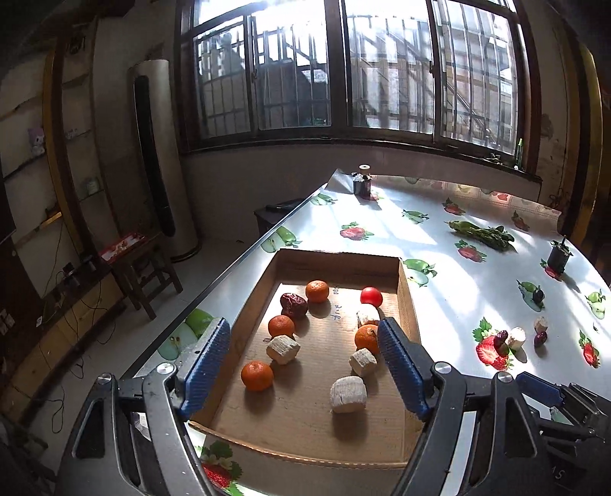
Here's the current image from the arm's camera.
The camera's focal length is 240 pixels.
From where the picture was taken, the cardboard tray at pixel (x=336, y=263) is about 377 millimeters away.
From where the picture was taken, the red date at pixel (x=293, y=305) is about 296 millimeters away.
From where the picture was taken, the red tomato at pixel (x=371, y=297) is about 299 millimeters away.
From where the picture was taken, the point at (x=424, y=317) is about 292 millimeters away.
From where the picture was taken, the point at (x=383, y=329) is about 105 millimeters away.
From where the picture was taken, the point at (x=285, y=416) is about 194 millimeters away.
